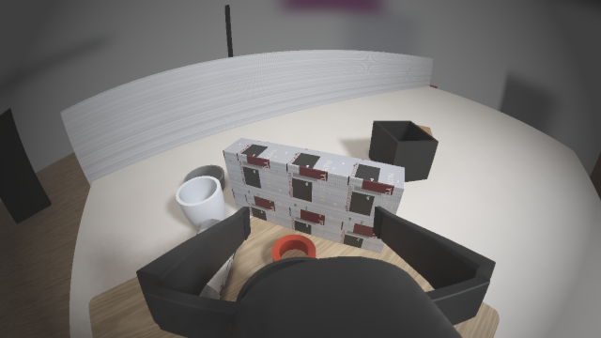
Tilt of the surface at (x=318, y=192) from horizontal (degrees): 90
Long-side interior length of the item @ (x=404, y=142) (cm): 8
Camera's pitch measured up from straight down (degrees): 57
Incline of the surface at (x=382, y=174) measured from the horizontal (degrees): 0
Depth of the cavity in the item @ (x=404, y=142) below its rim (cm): 7
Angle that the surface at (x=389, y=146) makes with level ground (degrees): 90
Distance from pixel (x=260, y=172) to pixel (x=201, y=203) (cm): 8
